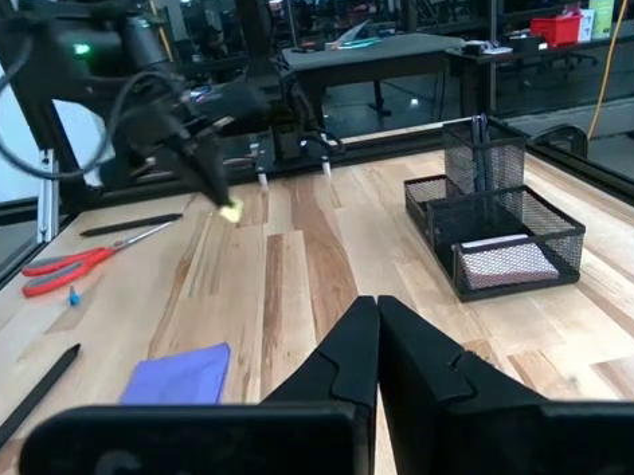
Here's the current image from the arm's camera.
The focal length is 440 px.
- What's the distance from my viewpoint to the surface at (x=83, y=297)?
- Roughly 47.0cm.
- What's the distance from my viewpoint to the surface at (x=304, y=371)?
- Roughly 6.7cm.
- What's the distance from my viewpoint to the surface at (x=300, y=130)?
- Roughly 71.8cm.
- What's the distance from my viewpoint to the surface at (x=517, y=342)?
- Roughly 31.2cm.
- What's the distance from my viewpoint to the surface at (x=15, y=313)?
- Roughly 45.9cm.
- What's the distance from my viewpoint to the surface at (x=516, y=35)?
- Roughly 229.9cm.
